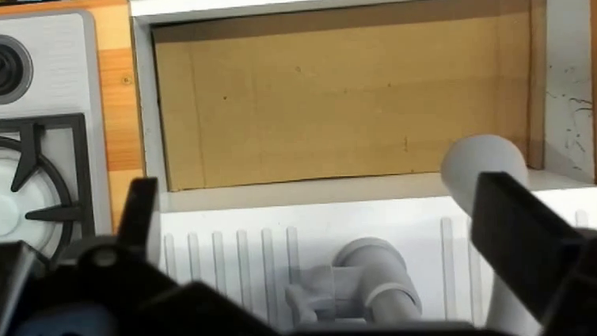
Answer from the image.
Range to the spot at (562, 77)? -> 0.481 meters
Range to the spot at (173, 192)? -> 0.524 meters
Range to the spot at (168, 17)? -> 0.443 meters
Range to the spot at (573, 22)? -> 0.456 meters
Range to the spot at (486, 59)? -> 0.513 meters
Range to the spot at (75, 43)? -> 0.392 meters
